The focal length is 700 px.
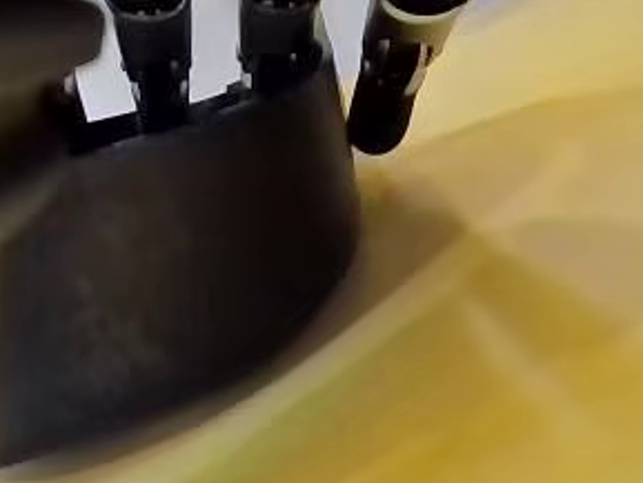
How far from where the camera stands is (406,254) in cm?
16.0

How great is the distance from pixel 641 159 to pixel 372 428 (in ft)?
0.293

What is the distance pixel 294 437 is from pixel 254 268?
31 millimetres

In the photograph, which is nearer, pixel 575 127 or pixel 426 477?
pixel 426 477

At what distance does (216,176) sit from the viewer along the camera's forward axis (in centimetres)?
11.8

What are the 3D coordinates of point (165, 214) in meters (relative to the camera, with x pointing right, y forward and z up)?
(-0.026, 0.114, 0.004)

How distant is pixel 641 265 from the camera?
0.427 ft

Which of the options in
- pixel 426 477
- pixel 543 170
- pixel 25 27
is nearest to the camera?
pixel 25 27

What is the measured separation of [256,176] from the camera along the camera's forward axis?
0.408ft

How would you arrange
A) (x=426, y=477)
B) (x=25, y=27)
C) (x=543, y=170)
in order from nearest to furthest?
(x=25, y=27)
(x=426, y=477)
(x=543, y=170)

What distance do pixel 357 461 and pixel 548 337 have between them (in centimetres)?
3.8

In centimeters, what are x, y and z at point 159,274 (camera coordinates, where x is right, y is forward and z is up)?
(-2.7, 11.5, -0.6)

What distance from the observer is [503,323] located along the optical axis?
0.128 meters

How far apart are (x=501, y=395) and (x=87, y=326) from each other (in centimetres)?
6.7

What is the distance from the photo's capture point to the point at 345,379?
0.424ft

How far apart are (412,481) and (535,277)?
0.051 metres

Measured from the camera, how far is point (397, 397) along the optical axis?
0.120 metres

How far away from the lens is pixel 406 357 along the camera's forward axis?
0.129 metres

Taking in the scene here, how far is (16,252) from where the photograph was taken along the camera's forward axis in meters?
0.103

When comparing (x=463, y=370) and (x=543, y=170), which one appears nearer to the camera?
(x=463, y=370)

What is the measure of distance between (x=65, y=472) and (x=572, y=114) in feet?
0.496

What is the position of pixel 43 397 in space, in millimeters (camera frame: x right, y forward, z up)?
(-47, 112, -26)
